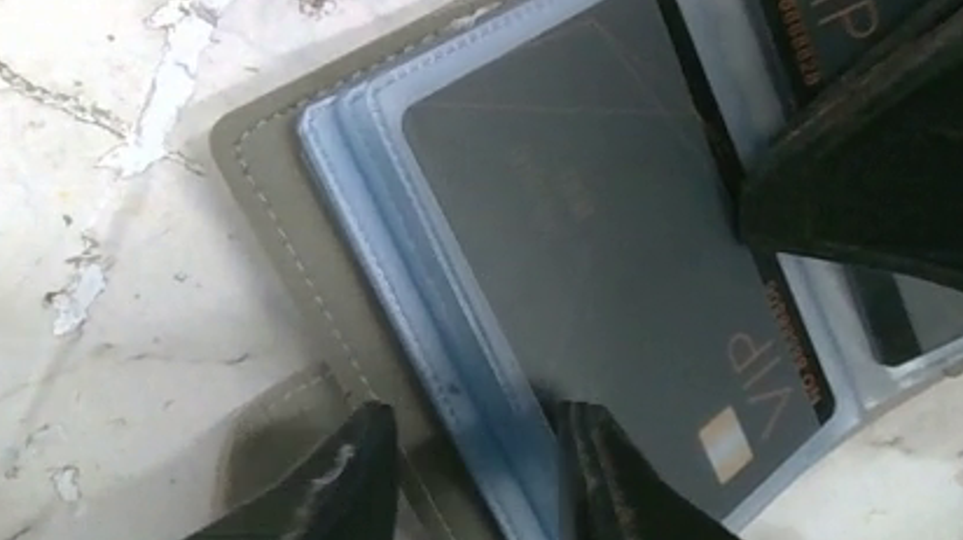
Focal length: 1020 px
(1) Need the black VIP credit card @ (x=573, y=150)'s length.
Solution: 84 millimeters
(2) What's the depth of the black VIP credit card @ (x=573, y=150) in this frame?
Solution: 157 millimeters
